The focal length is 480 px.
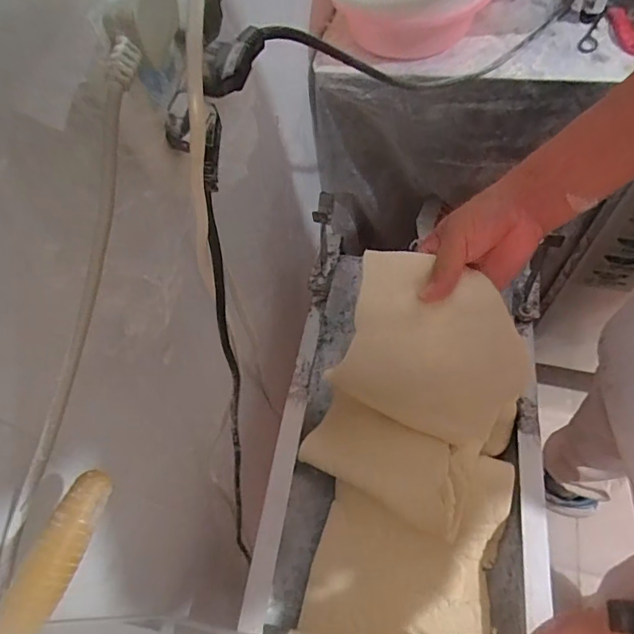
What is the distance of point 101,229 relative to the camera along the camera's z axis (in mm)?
265

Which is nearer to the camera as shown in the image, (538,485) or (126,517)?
(126,517)

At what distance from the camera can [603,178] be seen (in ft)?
1.361

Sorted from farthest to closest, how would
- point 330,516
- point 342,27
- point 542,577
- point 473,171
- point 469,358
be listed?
point 473,171
point 342,27
point 330,516
point 542,577
point 469,358

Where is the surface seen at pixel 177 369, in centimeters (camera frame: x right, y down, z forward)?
(-14.3, 5.4, 48.7)

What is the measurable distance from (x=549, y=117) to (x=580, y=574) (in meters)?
0.993

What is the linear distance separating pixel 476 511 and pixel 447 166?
64.1cm

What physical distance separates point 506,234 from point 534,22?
53.8 cm

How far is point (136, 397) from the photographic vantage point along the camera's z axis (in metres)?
0.418

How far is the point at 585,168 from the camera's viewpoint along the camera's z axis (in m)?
0.414

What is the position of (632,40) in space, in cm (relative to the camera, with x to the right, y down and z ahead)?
(48.1, -42.2, 72.7)

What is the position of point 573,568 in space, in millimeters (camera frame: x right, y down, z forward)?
(591, 580, 1101)

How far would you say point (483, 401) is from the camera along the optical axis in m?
0.546

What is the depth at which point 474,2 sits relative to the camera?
695 millimetres

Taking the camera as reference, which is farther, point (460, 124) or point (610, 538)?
point (610, 538)

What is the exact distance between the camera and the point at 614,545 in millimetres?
1105

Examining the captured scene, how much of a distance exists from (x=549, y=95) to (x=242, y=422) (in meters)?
0.702

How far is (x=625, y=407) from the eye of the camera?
0.730 m

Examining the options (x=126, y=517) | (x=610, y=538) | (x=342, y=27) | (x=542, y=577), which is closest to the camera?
(x=126, y=517)

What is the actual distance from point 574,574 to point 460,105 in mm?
1049

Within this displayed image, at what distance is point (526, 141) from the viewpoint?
84.6 centimetres

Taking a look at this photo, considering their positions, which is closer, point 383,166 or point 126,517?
point 126,517
